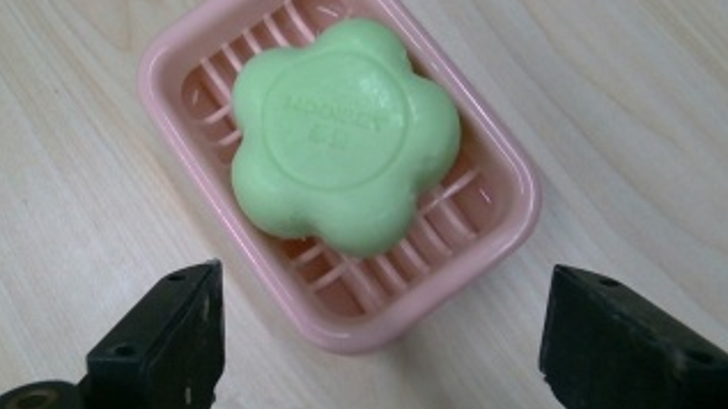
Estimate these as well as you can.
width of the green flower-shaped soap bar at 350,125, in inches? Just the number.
2.3
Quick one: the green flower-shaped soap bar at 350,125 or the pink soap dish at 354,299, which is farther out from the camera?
pink soap dish
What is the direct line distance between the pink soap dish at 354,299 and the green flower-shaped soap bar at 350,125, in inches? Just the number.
2.3
